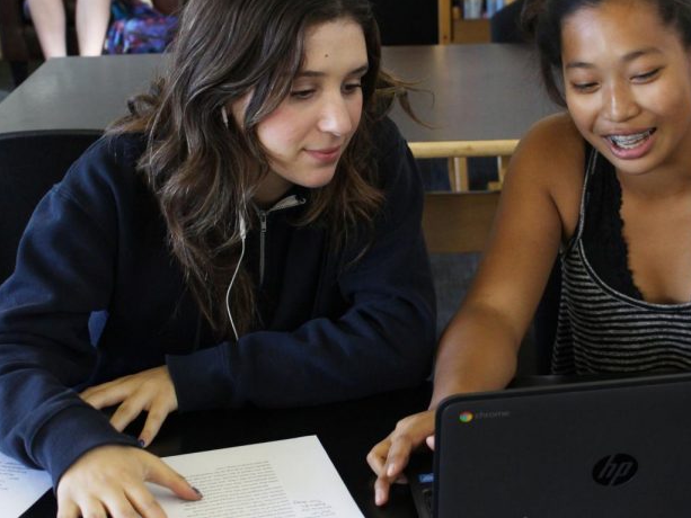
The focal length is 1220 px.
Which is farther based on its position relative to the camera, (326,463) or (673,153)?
(673,153)

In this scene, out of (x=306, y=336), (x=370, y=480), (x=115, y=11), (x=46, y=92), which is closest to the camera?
(x=370, y=480)

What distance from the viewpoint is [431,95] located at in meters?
2.46

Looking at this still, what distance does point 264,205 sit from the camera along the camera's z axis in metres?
1.45

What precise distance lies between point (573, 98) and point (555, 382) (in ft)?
1.25

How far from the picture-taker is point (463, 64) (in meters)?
2.67

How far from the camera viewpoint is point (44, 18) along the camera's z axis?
5030mm

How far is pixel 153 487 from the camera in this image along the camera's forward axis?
1.13 meters

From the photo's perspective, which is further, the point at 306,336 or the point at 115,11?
the point at 115,11

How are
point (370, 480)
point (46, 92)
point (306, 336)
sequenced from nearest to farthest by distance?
1. point (370, 480)
2. point (306, 336)
3. point (46, 92)

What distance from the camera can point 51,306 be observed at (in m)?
1.30

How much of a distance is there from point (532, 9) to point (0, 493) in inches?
35.7

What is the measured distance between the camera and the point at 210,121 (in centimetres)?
133

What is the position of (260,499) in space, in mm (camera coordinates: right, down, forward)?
(-76, 217, 1102)

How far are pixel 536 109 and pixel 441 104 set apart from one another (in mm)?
191

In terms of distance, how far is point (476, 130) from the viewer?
2.23 m

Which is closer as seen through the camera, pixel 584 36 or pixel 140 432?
pixel 140 432

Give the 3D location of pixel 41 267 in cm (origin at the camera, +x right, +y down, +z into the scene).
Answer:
(-33, 1, 132)

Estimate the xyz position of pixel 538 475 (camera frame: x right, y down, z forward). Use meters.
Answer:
(0.15, 0.17, 0.95)

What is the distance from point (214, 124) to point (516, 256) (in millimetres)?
425

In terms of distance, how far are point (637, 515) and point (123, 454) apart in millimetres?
467

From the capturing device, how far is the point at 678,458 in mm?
960

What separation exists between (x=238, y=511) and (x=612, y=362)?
2.20ft
